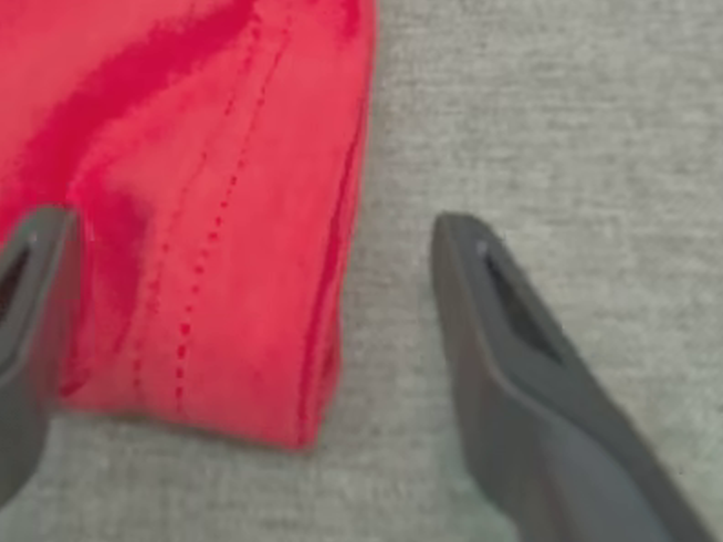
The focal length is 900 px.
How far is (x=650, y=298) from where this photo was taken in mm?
112

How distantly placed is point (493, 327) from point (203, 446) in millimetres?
39

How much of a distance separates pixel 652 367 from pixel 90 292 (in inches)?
2.67

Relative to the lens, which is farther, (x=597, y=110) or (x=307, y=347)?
(x=597, y=110)

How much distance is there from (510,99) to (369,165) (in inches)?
0.87

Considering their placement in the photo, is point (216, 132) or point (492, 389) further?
point (216, 132)

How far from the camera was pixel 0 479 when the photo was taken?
0.080 m

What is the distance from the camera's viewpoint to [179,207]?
113 mm

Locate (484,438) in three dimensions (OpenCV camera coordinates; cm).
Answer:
(1.1, 1.6, 8.7)

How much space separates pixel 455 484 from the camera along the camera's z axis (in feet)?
0.336

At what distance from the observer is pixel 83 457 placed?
10.5cm

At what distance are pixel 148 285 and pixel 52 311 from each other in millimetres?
19

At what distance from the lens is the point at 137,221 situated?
4.51 inches

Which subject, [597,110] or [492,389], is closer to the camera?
[492,389]

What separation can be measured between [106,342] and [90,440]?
0.039 ft

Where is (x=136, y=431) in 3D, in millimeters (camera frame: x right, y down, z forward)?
(-27, 19, 107)

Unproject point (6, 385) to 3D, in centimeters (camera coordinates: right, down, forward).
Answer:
(-3.2, 1.1, 8.0)

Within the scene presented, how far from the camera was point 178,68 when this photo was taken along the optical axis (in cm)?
12.8

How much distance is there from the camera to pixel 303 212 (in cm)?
11.3

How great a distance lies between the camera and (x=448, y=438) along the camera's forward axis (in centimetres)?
10.5
